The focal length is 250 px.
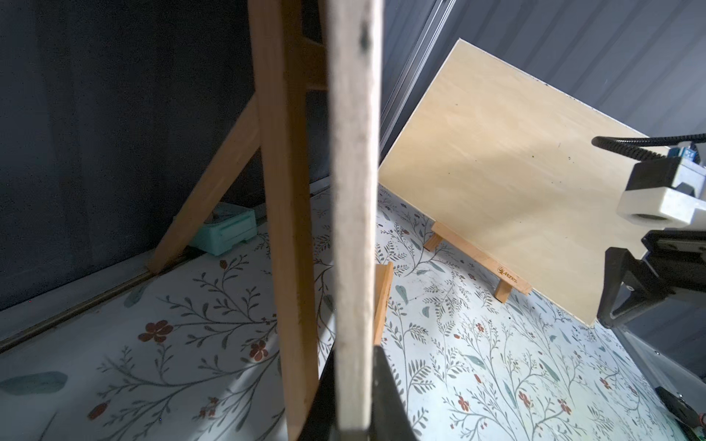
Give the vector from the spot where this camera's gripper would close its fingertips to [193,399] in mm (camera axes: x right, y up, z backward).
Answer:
(-107, -62, -70)

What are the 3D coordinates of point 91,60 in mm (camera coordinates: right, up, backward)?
(-149, 86, -141)

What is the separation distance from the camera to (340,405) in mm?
61

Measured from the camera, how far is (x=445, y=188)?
0.454m

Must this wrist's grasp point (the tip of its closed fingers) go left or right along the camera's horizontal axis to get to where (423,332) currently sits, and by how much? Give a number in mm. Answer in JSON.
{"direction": "right", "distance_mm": 89}

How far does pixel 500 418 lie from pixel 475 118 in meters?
0.413

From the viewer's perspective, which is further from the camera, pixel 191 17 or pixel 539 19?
pixel 539 19

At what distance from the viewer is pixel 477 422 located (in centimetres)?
24.9

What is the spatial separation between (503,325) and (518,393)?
0.115 m

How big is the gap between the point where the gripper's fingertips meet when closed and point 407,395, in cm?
18.5

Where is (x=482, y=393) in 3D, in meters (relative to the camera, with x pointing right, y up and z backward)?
(0.146, -0.183, -0.279)

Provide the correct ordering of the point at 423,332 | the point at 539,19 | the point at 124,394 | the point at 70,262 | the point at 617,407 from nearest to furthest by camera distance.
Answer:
1. the point at 124,394
2. the point at 70,262
3. the point at 423,332
4. the point at 617,407
5. the point at 539,19

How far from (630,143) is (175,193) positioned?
445 millimetres

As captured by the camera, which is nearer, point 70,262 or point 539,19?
point 70,262

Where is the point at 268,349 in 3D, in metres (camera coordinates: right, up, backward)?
(-0.072, -0.103, -0.211)

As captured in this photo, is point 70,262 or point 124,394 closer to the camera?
point 124,394

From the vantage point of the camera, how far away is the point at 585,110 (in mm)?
414

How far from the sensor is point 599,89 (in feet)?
1.723

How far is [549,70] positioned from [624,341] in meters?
0.613

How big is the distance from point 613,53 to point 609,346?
22.38 inches

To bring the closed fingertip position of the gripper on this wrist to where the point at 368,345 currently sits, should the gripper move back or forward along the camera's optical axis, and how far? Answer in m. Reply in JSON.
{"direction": "back", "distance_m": 0.040}

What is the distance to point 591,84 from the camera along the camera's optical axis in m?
0.528

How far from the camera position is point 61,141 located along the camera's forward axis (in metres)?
0.150

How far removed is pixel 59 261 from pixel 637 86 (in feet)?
2.970

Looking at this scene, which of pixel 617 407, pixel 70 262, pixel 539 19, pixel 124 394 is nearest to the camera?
pixel 124 394

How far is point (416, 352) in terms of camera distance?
0.922 feet

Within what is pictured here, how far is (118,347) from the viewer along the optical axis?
0.168 metres
